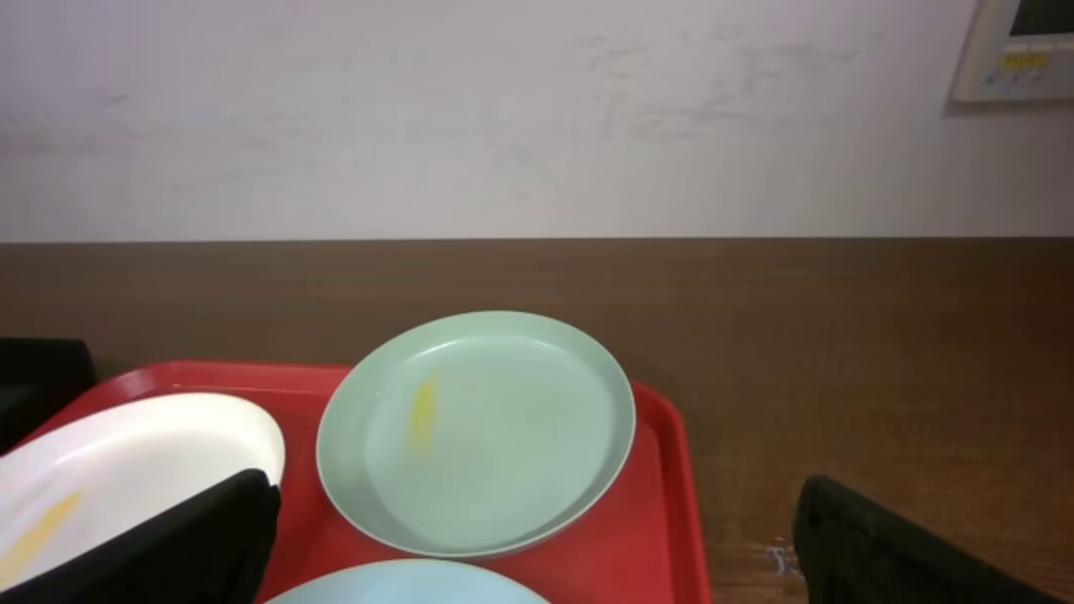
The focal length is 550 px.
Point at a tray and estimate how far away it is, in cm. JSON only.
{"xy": [625, 556], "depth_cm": 27.1}
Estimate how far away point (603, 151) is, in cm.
57.9
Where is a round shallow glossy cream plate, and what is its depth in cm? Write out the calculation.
Location: (475, 437)
Endpoints: (319, 434), (633, 434)
Span in the image = 633 − 319 = 314 px
Physical span ≈ 18.5 cm
Depth = focal length × physical span / span in the image = 550 × 18.5 / 314 = 32.4 cm
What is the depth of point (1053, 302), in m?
0.459
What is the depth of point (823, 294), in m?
0.488
